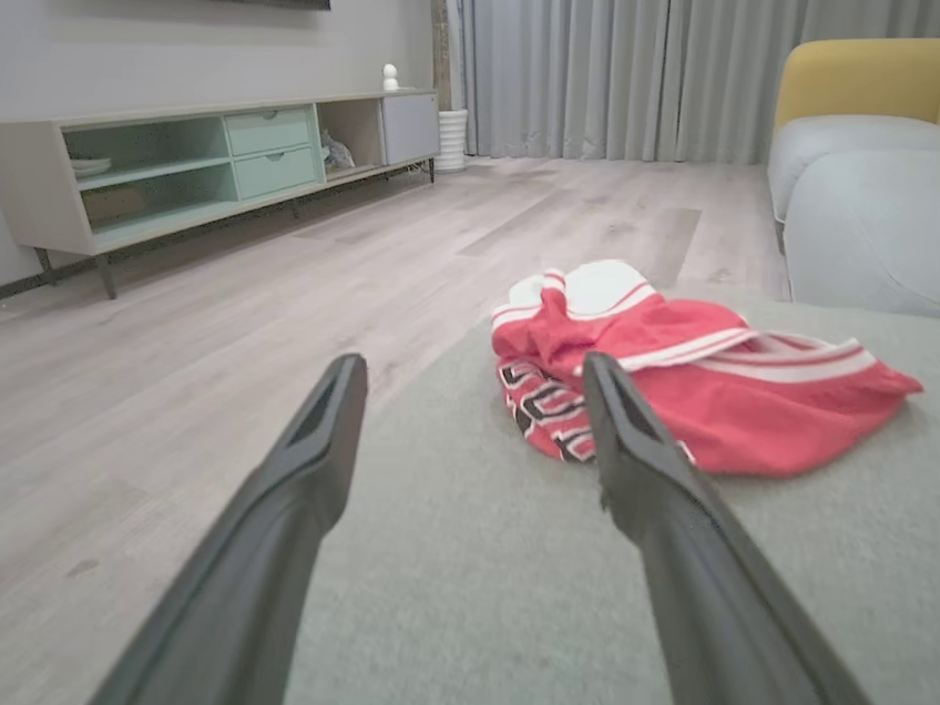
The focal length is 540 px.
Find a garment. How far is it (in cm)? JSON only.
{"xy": [766, 399], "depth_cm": 26.8}
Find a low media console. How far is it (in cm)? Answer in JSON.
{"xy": [214, 161], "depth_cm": 187.4}
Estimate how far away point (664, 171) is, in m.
3.20
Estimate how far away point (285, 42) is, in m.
2.45
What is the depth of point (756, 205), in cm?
235.7
